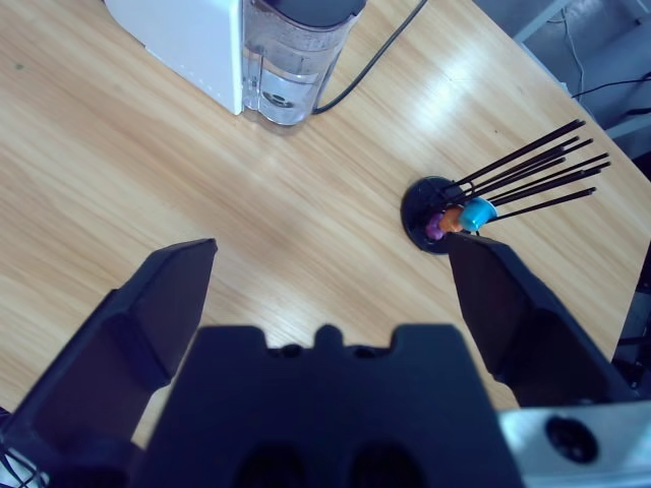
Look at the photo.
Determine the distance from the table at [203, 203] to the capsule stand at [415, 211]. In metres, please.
0.265 m
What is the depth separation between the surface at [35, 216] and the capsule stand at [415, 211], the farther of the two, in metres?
0.113 m
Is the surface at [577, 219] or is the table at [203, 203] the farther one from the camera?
The surface at [577, 219]
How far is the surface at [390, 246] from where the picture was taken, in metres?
0.400 m
